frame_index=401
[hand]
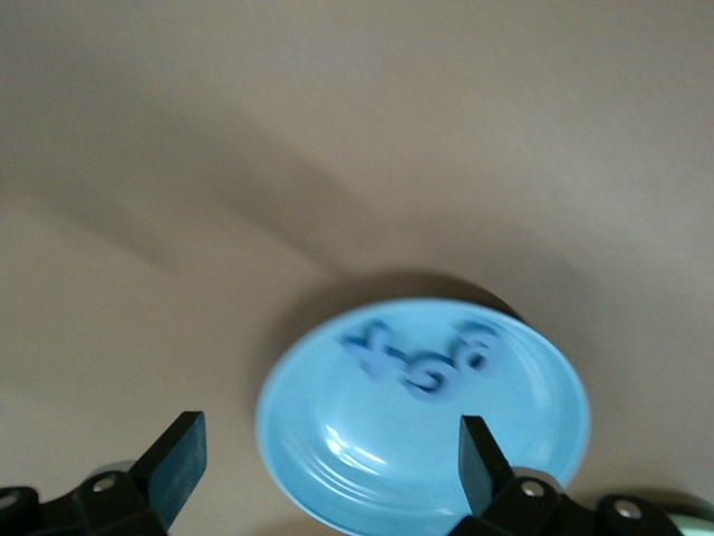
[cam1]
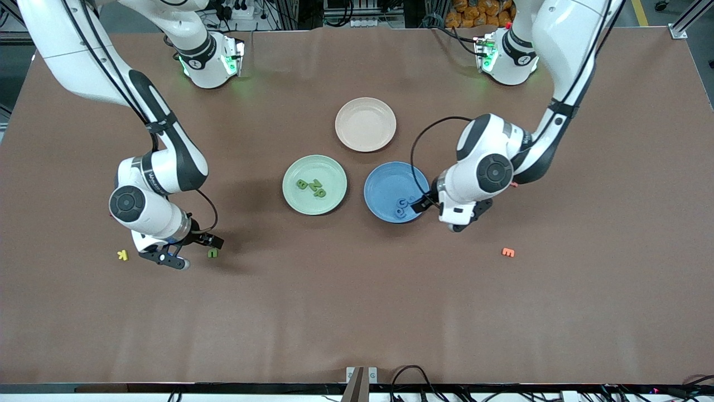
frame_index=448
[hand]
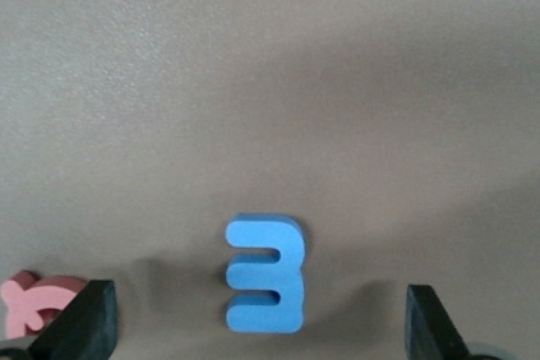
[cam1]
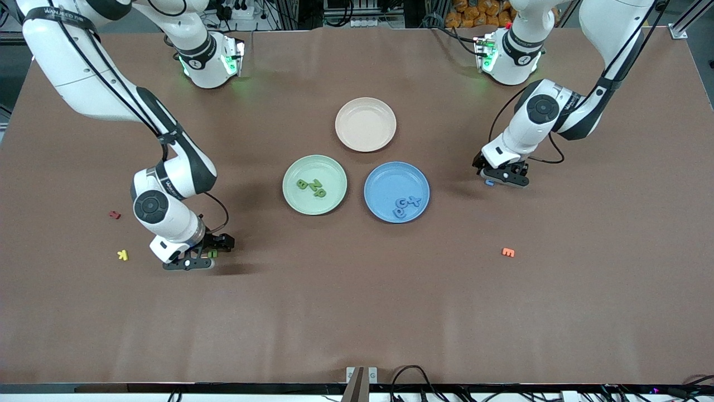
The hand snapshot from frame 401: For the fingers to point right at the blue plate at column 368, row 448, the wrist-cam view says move down.
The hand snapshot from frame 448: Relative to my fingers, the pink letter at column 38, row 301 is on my left.
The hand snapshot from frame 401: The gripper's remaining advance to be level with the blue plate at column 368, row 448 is 12.5cm.
